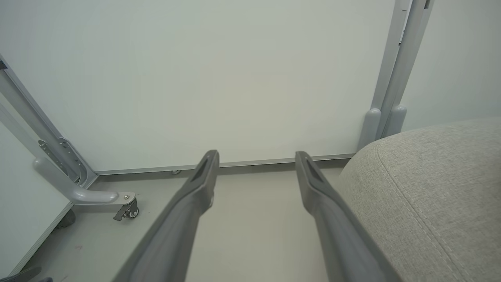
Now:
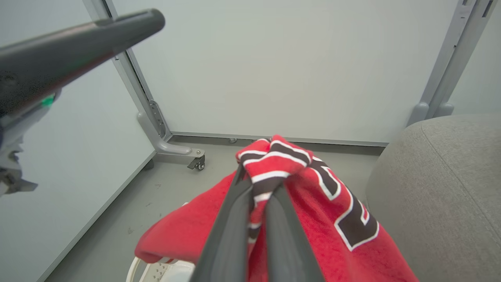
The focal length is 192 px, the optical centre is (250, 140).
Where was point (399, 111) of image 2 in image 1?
[351, 120]
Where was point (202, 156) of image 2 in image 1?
[133, 201]
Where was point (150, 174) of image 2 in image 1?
[71, 232]
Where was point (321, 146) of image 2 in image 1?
[279, 166]
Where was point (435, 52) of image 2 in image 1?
[380, 51]
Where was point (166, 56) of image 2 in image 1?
[64, 82]
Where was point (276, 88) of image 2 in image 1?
[210, 109]
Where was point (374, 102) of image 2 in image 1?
[323, 113]
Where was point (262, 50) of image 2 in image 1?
[183, 65]
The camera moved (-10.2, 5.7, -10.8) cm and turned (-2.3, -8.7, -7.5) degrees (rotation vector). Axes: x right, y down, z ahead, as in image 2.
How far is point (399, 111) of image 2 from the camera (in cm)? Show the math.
Match in image 1: (351, 120)
Lens distortion: small
Without the rotation = (351, 120) rotated by (2.3, 8.7, 7.5) degrees = (395, 127)
Parallax in y = 127 - 111 = 16 px
Pixels from centre = 127 - 140 = -13 px
Depth = (focal length × move down - pixels from centre × move ahead) / parallax = (192 × 5.7 - (-13) × (-10.8)) / 16 = (1094.4 - 140.4) / 16 = 954 / 16 = 59.6 cm
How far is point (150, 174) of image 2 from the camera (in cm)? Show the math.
Match in image 1: (71, 232)
Lens distortion: too large to triangulate
Depth by eye ≈ 79.6 cm
